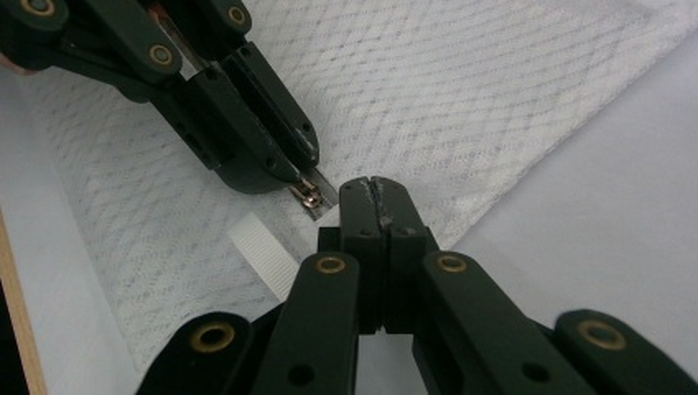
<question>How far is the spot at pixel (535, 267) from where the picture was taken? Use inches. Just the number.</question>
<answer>4.0</answer>
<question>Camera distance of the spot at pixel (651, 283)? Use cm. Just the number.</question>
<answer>9.6</answer>
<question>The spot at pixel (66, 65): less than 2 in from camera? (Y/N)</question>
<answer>N</answer>
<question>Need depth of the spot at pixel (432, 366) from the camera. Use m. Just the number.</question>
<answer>0.067</answer>
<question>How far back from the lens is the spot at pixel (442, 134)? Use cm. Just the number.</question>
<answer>12.4</answer>
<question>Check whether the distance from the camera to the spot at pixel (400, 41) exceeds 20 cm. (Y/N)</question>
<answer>N</answer>
